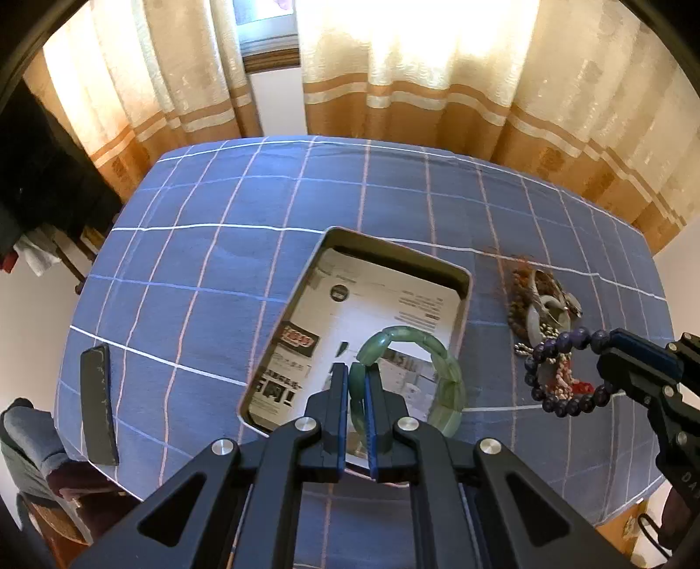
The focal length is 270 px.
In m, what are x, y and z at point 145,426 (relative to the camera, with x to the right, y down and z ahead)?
(-0.228, 0.137, 0.207)

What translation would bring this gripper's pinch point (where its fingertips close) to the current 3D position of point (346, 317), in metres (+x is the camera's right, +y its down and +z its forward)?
(-0.006, -0.018, 0.135)

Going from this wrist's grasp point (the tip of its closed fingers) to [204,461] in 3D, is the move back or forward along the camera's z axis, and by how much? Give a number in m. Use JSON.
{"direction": "back", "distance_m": 0.074}

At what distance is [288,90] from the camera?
60.4cm

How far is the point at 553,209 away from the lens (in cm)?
34.2

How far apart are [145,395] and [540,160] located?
1.050 m

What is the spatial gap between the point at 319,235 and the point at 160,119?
2.717 ft

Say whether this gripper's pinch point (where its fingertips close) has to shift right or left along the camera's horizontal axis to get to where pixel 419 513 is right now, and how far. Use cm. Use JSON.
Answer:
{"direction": "right", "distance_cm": 1.6}

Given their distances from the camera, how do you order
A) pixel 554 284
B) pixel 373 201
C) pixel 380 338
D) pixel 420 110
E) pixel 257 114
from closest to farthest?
pixel 380 338 → pixel 554 284 → pixel 373 201 → pixel 420 110 → pixel 257 114

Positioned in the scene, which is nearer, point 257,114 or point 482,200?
point 482,200

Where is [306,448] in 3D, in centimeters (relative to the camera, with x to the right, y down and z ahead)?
(-1.4, 4.4, 7.2)

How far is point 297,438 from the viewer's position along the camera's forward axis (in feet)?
0.234

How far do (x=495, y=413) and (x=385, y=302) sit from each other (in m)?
0.161

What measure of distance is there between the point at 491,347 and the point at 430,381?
0.263 ft

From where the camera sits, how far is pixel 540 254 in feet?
1.000

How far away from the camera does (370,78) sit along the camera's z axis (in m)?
0.466

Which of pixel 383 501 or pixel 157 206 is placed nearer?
pixel 383 501

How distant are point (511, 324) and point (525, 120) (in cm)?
65.6

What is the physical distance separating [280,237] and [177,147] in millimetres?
720

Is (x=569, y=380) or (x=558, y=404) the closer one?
(x=558, y=404)

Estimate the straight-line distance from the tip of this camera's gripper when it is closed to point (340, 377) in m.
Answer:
0.025

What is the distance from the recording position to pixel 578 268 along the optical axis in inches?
11.66

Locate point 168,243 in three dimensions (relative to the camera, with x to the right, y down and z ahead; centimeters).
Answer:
(-25.6, -8.1, 30.3)

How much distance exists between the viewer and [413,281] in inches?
10.94

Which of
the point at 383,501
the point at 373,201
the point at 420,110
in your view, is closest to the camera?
the point at 383,501

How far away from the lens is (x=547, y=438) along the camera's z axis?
0.682ft

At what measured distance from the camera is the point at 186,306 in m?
0.266
